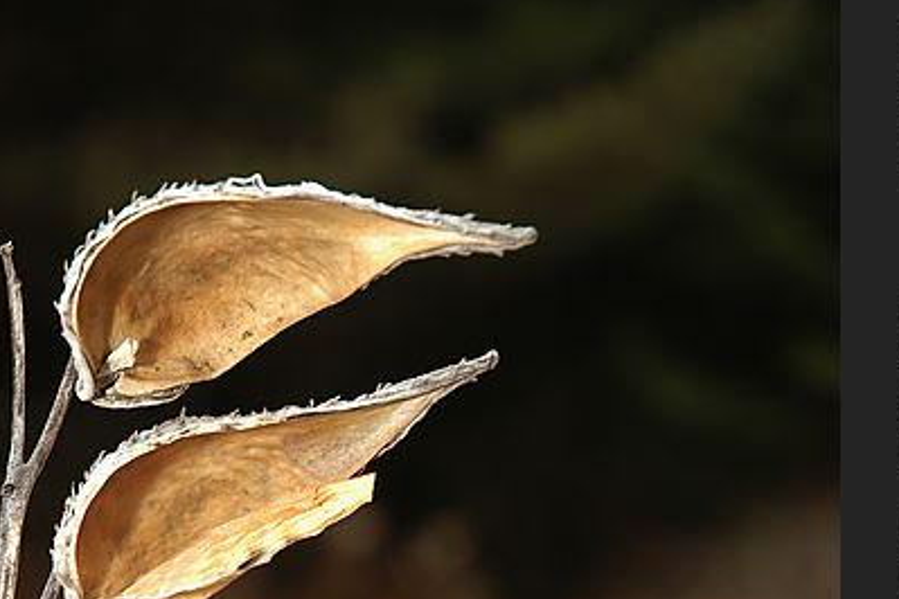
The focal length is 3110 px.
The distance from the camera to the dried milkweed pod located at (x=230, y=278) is 59.0 cm.
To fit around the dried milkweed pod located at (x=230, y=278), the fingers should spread 3.2 cm.
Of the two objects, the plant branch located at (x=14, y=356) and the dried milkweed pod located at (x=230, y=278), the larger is the dried milkweed pod.
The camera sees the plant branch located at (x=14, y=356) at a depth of 59.2 cm.
